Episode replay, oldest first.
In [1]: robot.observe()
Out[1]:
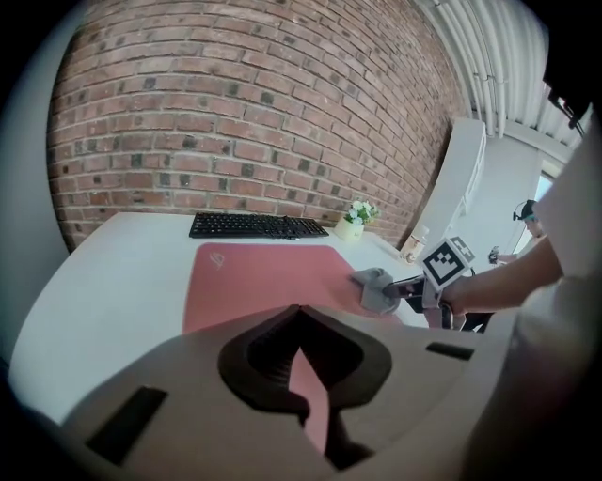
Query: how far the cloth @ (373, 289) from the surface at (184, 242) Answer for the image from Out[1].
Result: About 457 mm.
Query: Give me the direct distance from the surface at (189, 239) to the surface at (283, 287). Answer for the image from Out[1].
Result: About 260 mm.
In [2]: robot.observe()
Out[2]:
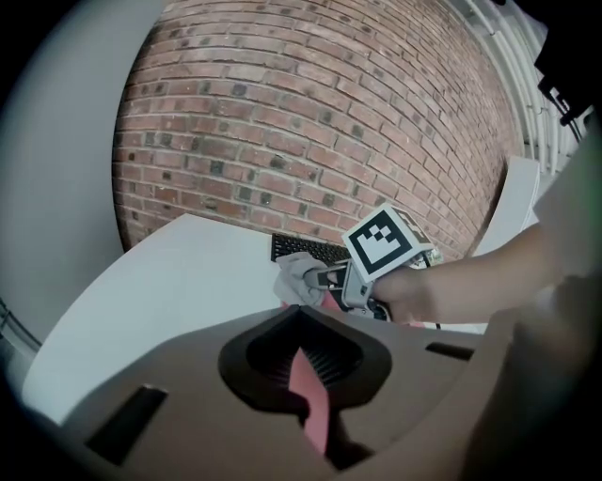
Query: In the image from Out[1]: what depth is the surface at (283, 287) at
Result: About 266 mm.
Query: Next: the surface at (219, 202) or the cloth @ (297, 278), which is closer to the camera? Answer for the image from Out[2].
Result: The cloth @ (297, 278).
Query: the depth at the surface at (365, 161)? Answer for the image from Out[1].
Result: About 568 mm.
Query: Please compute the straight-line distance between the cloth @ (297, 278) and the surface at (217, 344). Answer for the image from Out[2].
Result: About 202 mm.
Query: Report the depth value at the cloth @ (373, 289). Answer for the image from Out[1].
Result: About 293 mm.
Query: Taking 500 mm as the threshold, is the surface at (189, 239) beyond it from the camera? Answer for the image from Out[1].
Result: Nope.
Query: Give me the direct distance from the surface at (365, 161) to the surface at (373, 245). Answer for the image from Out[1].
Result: About 395 mm.
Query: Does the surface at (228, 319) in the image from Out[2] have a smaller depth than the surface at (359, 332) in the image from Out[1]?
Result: Nope.
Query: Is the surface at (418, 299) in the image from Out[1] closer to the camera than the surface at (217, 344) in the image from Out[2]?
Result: Nope.
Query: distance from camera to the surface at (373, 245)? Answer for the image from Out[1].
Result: About 617 mm.
